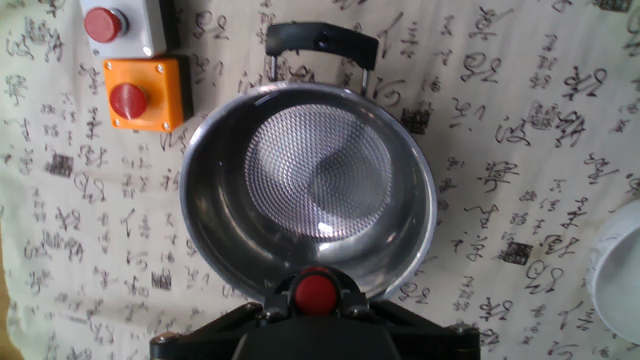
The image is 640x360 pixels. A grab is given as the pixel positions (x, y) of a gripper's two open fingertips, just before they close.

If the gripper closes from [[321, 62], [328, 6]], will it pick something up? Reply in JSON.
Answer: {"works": true}

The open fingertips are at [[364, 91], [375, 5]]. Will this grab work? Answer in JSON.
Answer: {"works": true}

